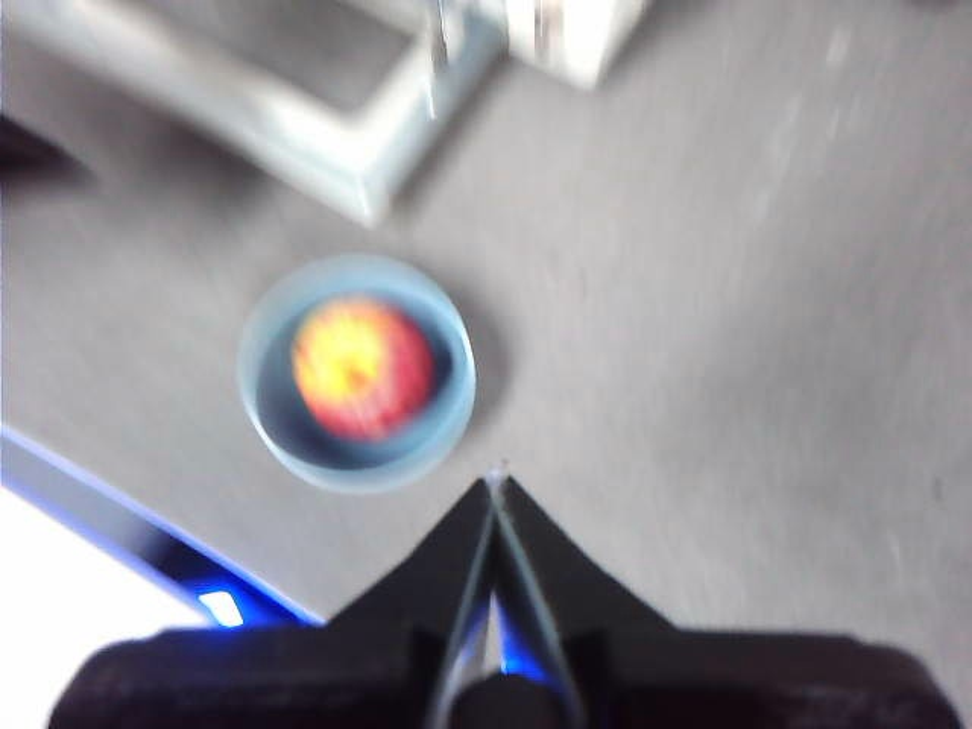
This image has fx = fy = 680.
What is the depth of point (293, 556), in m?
0.399
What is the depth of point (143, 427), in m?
0.410
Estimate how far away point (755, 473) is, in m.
0.416
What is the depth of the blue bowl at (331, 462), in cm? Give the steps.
Physical size ≈ 12.2 cm
Opposite edges: (254, 426), (462, 322)
Size in the image = √((462 - 254)² + (426 - 322)²) = 233 px
Depth = focal length · physical size / size in the image = 680 · 12.2 / 233 = 35.6 cm
